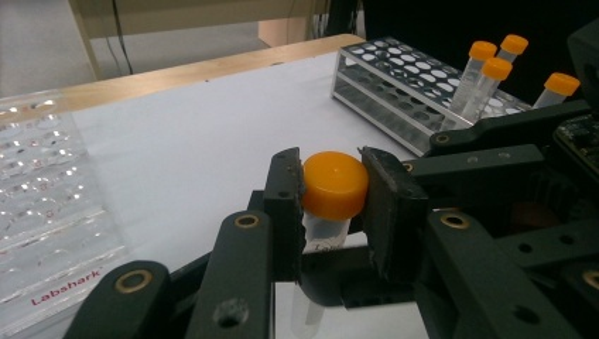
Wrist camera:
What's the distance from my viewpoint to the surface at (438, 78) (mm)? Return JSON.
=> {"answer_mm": 353}
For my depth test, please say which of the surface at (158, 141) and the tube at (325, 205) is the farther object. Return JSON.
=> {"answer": "surface at (158, 141)"}
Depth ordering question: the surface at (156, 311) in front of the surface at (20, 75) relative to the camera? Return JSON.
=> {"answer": true}
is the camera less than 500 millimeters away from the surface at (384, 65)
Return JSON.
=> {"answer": true}
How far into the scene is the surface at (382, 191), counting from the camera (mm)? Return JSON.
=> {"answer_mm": 84}
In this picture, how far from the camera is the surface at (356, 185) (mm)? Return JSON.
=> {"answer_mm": 93}
